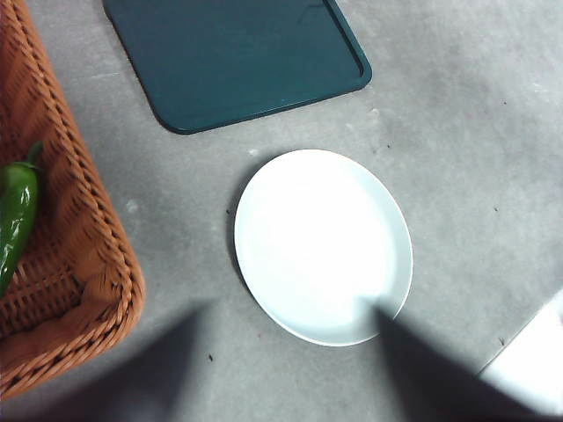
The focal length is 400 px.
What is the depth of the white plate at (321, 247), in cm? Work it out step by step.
Real span: about 16.9 cm
Edges: (253, 175), (375, 301)
Span in the image = sqrt((375 - 253)^2 + (301 - 175)^2) = 175 px
Distance = focal length * real span / span in the image = 400 * 16.9 / 175 = 38.6 cm
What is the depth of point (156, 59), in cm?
38.1
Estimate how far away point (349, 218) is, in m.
0.409
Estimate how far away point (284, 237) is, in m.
0.371
